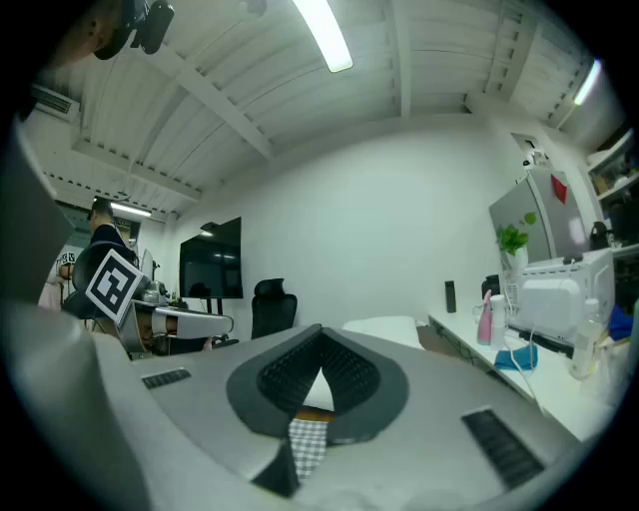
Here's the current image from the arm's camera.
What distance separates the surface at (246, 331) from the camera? ~60in
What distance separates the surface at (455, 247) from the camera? ~36in
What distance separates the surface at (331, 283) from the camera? ~49in
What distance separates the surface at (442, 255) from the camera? ~37in
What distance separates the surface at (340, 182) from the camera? ~53in
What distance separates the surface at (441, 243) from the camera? ~38in
